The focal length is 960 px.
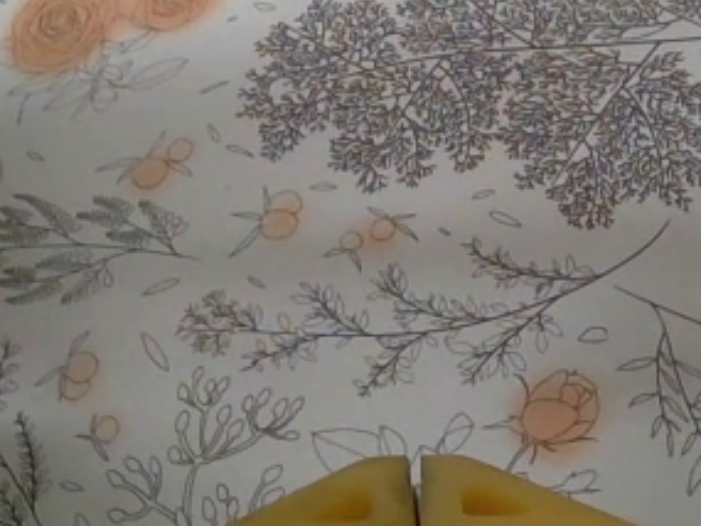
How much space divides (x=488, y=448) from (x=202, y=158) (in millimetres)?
121

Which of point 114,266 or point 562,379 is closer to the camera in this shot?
point 562,379

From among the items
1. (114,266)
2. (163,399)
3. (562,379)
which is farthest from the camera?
(114,266)

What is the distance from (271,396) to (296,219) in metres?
0.05

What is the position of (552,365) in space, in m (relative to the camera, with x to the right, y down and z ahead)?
(0.049, 0.024, 0.235)

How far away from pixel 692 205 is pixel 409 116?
8.2 cm

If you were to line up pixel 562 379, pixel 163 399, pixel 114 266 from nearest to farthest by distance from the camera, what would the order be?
pixel 562 379
pixel 163 399
pixel 114 266

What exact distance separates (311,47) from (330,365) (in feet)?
0.34

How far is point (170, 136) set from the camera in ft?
0.97

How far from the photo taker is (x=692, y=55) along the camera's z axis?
0.26 meters

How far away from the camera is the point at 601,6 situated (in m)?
0.27

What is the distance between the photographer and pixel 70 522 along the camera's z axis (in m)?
0.26

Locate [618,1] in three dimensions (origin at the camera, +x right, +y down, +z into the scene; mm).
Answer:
(78, -76, 270)

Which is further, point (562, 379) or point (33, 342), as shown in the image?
point (33, 342)

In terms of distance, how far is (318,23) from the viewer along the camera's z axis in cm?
29.8

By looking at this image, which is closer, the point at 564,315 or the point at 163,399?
the point at 564,315

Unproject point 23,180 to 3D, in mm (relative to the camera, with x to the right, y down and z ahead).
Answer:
(-102, -26, 305)

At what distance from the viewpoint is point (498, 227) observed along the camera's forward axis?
0.25 meters

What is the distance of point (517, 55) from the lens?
27.2cm

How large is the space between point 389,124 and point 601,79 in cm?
6.1

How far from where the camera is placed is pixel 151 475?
10.00 inches

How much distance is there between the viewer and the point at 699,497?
214 millimetres

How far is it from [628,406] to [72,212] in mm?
171
